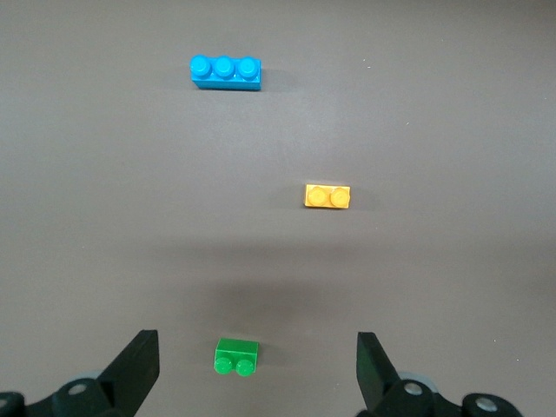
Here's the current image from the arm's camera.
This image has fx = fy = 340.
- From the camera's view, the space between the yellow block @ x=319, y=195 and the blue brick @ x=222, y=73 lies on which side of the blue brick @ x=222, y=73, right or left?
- right
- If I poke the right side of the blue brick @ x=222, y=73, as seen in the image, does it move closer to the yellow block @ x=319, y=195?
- no
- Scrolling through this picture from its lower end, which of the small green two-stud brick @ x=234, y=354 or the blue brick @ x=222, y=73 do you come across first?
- the small green two-stud brick
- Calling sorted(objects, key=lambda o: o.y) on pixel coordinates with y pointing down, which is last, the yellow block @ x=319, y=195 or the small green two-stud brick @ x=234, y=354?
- the small green two-stud brick
